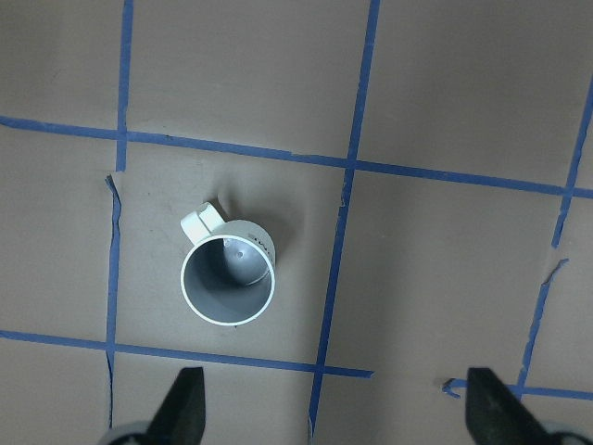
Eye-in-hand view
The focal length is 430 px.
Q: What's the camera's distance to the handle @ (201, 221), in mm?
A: Roughly 429 millimeters
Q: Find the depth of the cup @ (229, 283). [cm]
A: Roughly 47.3 centimeters
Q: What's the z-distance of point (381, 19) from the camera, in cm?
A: Roughly 43.2 centimeters
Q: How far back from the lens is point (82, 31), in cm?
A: Roughly 42.8 centimeters
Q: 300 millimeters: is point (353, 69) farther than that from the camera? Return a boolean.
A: True
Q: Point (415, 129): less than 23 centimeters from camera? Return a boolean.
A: False
